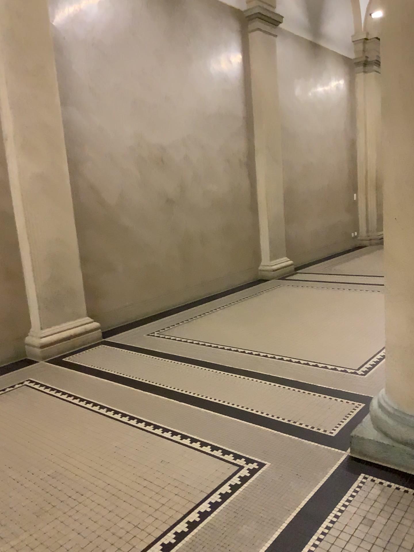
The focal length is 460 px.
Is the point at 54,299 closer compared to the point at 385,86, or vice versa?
the point at 385,86

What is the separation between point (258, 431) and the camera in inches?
110

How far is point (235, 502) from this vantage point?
214cm

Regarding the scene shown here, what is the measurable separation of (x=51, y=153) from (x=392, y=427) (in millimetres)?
3804

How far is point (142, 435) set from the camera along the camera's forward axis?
284 cm

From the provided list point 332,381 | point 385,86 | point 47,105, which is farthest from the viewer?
point 47,105

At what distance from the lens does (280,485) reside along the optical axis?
2.24 m

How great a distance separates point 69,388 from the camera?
146 inches

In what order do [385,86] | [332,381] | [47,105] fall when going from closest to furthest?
[385,86]
[332,381]
[47,105]

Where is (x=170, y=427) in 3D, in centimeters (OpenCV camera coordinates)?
(-23, 100, 293)

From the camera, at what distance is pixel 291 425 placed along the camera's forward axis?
283 centimetres

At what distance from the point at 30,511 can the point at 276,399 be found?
1694 millimetres

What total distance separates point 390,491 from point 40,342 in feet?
11.1

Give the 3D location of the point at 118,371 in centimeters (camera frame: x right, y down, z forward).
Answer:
(-76, 88, 400)

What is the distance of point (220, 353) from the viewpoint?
4.25m

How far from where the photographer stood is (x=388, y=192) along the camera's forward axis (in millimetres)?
2256

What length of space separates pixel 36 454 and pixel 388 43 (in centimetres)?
291

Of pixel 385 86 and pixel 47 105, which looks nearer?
pixel 385 86

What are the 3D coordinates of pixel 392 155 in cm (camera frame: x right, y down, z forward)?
(90, -55, 221)

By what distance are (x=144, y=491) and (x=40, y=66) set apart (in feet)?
12.8

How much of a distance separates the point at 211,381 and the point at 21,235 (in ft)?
7.60

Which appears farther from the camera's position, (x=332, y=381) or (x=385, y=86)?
(x=332, y=381)

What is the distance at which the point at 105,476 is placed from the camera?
2439mm
